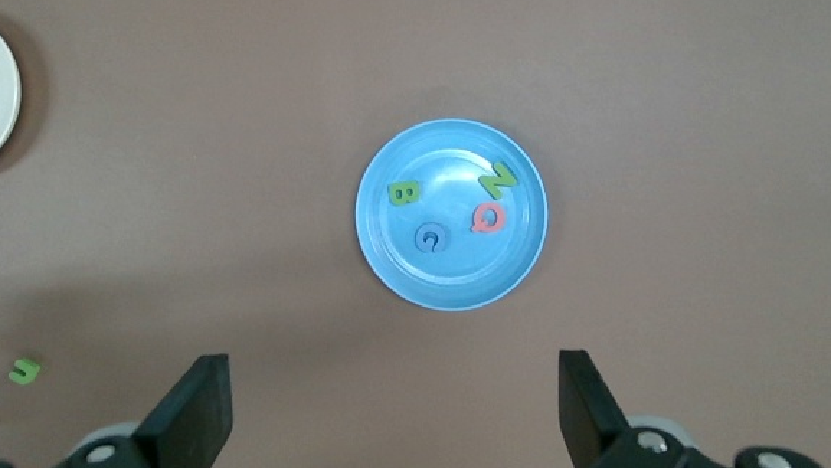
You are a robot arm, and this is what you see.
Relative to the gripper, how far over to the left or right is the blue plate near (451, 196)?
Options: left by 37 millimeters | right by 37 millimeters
right by 37 millimeters
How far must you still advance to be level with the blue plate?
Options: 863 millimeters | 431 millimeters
431 millimeters
